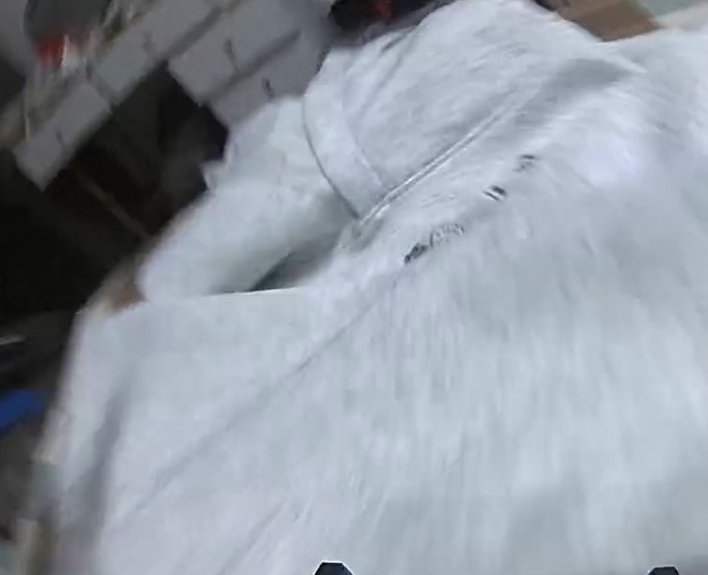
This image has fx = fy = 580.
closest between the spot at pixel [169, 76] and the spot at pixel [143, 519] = The spot at pixel [143, 519].
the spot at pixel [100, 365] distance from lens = 37 centimeters.
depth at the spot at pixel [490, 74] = 28 centimeters.
